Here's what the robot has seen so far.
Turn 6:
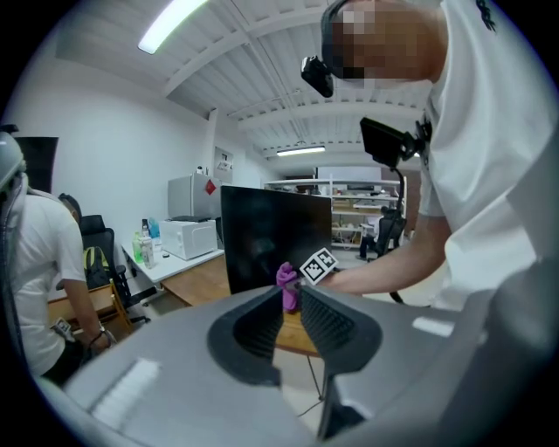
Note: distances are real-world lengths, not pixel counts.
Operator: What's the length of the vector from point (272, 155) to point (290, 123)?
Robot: 4.3 feet.
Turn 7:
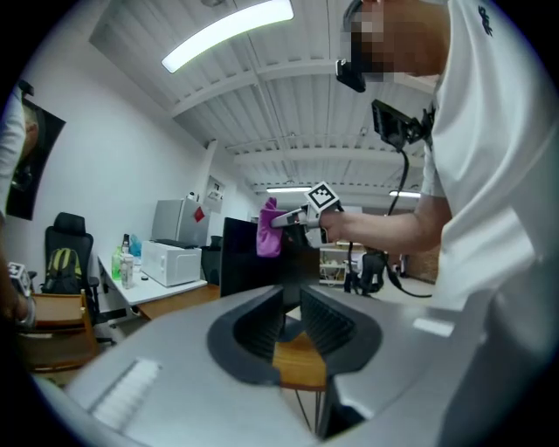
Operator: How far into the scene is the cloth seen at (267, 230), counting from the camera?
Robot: 1.2 feet.
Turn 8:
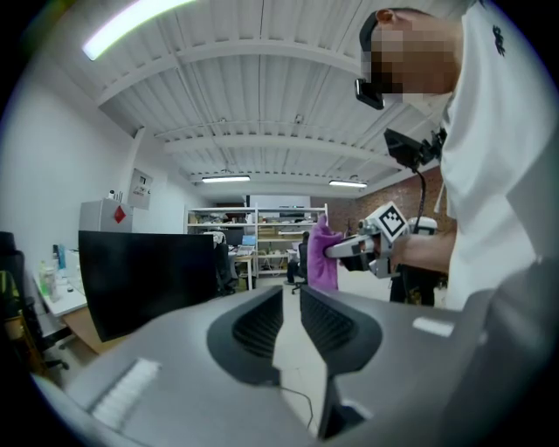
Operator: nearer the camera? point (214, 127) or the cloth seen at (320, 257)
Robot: The cloth seen at (320, 257).
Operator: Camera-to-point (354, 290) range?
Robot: 6.9 feet.
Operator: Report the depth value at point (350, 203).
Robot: 15.6 feet.
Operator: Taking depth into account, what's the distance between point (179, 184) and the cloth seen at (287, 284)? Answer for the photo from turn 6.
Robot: 5.2 feet.
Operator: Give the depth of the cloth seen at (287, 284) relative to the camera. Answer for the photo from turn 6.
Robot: 1.4 feet.
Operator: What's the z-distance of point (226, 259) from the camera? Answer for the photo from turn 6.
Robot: 1.1 feet.
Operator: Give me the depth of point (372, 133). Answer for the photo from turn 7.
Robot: 5.1 feet.
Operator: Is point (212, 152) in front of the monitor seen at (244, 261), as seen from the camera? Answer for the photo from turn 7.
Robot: No.
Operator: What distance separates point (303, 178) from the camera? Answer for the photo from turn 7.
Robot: 10.9 feet.
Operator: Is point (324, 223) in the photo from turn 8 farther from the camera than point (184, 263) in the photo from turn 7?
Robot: No.
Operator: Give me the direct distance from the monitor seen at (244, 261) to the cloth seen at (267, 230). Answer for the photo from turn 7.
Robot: 0.4 feet.
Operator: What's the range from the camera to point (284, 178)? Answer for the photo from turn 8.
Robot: 11.5 feet.
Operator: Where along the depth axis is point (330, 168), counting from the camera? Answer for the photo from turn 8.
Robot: 10.1 feet.
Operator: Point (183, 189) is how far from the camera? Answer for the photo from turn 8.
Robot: 9.2 feet.
